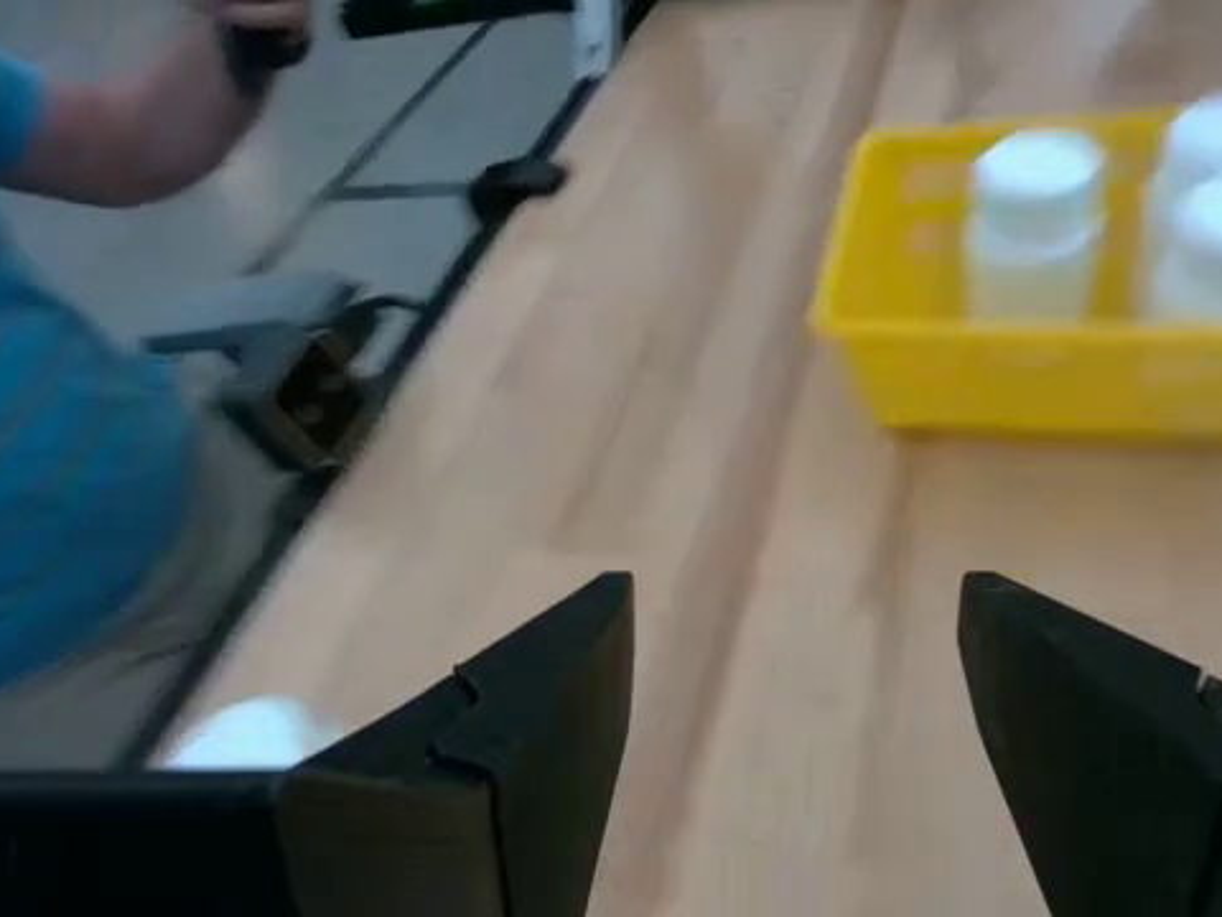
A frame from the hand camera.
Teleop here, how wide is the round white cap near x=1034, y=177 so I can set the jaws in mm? 37 millimeters.
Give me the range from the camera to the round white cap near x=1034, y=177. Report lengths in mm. 251 millimeters.
